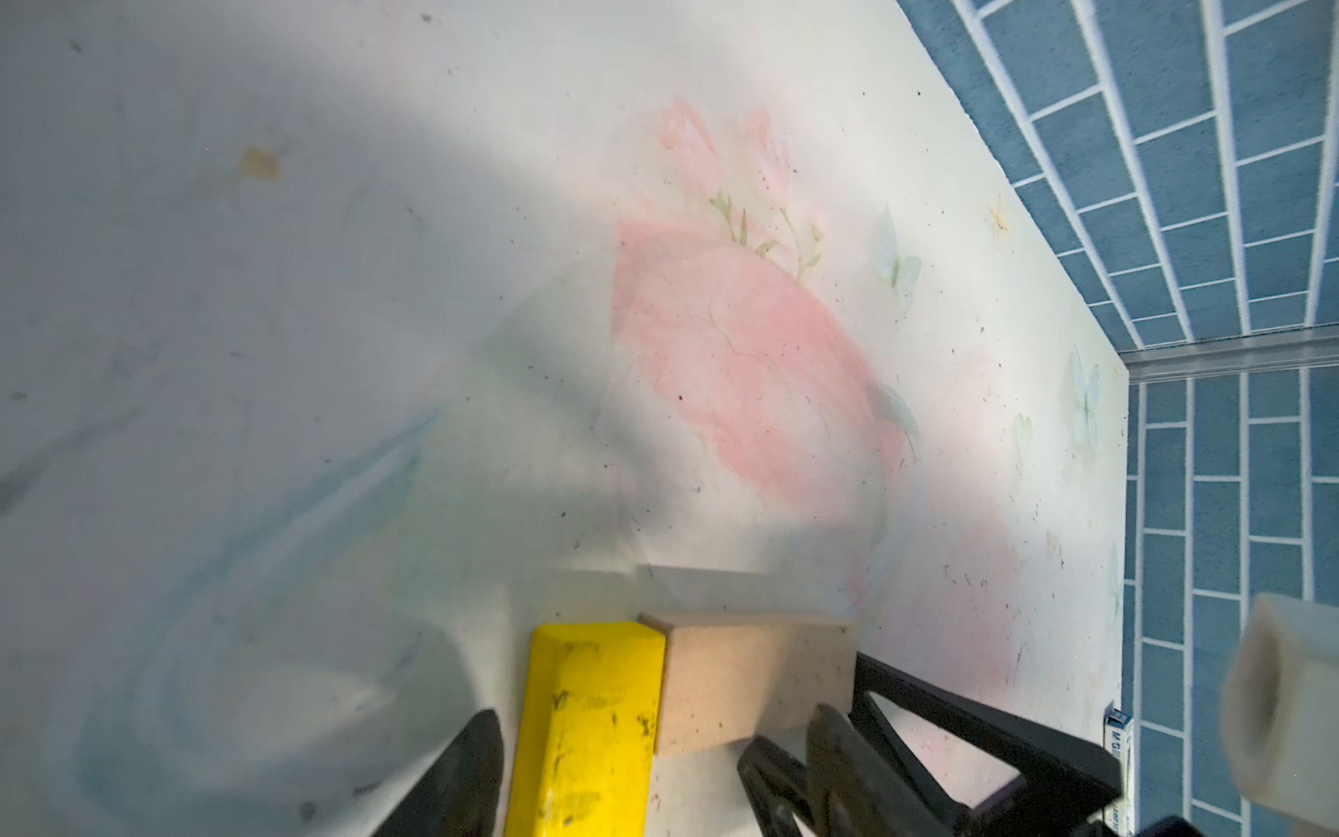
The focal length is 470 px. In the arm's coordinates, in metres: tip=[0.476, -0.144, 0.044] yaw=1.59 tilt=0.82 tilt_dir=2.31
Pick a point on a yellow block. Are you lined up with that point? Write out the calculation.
Yellow block: at (593, 687)
Going straight down, the gripper lands at: (612, 687)
Offset right in the picture ≈ -0.005 m
Offset up in the picture ≈ 0.001 m
Picture right, in the arm's axes = (cos(yaw), sin(yaw)) = (cos(1.59), sin(1.59)) = (-0.019, 1.000)
Picture up, in the arm's axes = (-sin(yaw), cos(yaw)) = (-1.000, -0.019)
Move = offset right × picture right + offset up × picture up = -0.005 × (-0.019, 1.000) + 0.001 × (-1.000, -0.019) = (-0.001, -0.005) m
Target = tip + move = (0.476, -0.144) + (-0.001, -0.005) = (0.475, -0.149) m
Distance to move = √((-0.001)² + (-0.005)²) = 0.005 m
Lined up (within 0.02 m)? 0.005 < 0.02, so yes
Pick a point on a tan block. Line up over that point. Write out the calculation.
Tan block: at (750, 667)
Going straight down, the gripper lands at: (612, 687)
Offset right in the picture ≈ 0.046 m
Offset up in the picture ≈ -0.007 m (measured in the arm's xy plane; from this camera angle, the point appears above the landing spot)
Picture right, in the arm's axes = (cos(yaw), sin(yaw)) = (cos(1.59), sin(1.59)) = (-0.019, 1.000)
Picture up, in the arm's axes = (-sin(yaw), cos(yaw)) = (-1.000, -0.019)
Move = offset right × picture right + offset up × picture up = 0.046 × (-0.019, 1.000) + (-0.007) × (-1.000, -0.019) = (0.006, 0.046) m
Target = tip + move = (0.476, -0.144) + (0.006, 0.046) = (0.482, -0.098) m
Distance to move = √(0.006² + 0.046²) = 0.046 m
Lined up already (within 0.02 m)? 0.046 ≥ 0.02, so no
